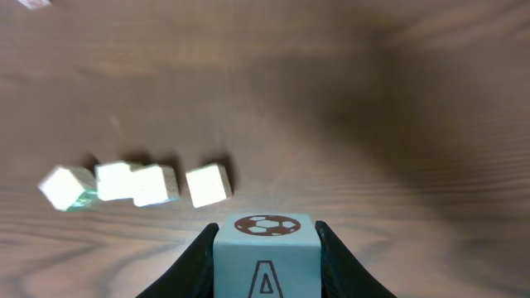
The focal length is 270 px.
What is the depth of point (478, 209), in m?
0.24
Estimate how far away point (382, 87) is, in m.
0.26
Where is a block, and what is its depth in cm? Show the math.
Pixel: (266, 243)
Endpoints: (214, 255), (320, 255)
Span in the image = 320 − 214 = 106 px
True span ≈ 3.0 cm
Distance = focal length × true span / span in the image = 270 × 3.0 / 106 = 7.6 cm
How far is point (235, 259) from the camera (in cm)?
7.5
